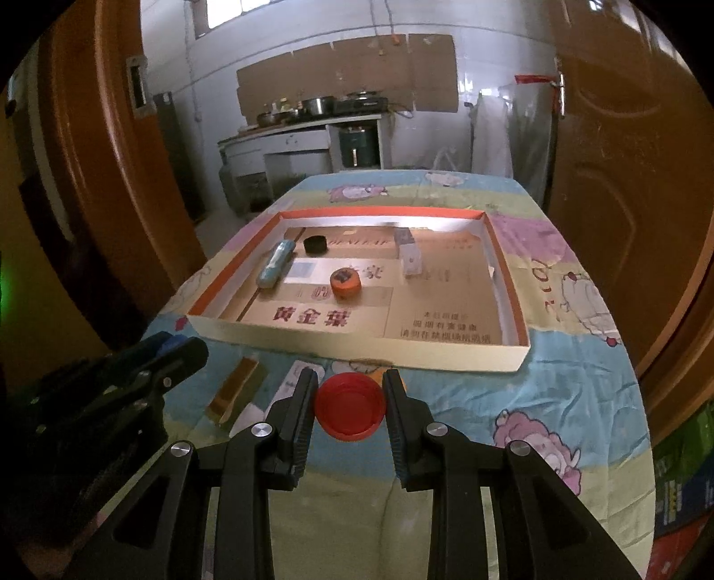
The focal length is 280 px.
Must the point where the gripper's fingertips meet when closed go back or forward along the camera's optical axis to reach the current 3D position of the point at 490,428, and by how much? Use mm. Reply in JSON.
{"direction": "forward", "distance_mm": 27}

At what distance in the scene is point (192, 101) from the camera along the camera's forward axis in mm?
1798

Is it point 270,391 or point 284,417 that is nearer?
point 284,417

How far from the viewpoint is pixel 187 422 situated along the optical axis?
184mm

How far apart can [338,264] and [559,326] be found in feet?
0.81

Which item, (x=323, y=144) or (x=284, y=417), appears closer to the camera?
(x=284, y=417)

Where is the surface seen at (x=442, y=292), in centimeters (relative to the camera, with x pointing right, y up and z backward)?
(8.7, 1.3, -25.9)

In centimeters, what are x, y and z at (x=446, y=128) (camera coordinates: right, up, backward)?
(69.1, 130.1, -163.4)

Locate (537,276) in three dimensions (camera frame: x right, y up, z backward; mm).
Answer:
(212, 34, -264)

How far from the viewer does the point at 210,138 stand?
207.5cm

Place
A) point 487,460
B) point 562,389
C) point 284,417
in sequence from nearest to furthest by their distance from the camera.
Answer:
point 487,460, point 284,417, point 562,389

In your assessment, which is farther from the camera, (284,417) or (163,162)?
(163,162)

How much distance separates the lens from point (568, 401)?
15.4 centimetres

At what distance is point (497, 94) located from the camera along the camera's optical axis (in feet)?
4.48

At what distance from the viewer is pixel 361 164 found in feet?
5.43

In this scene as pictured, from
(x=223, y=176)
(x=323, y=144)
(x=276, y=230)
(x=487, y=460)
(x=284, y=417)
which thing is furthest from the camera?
(x=223, y=176)

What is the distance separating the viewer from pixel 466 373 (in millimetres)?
191

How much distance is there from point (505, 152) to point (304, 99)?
1589mm

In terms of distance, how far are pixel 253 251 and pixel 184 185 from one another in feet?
8.80

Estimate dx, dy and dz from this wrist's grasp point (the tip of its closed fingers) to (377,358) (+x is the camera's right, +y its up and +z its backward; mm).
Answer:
(18, -3, -75)

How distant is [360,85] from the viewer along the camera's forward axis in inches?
62.20

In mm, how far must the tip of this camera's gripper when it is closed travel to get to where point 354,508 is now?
85

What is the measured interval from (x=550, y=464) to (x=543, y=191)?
51.95 inches

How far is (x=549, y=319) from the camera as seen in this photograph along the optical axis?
21.6 cm

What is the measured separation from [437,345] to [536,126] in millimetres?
1618

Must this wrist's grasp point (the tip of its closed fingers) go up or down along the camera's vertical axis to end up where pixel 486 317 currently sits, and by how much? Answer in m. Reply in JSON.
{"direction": "up", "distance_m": 0.025}

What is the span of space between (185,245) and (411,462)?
39.9 centimetres
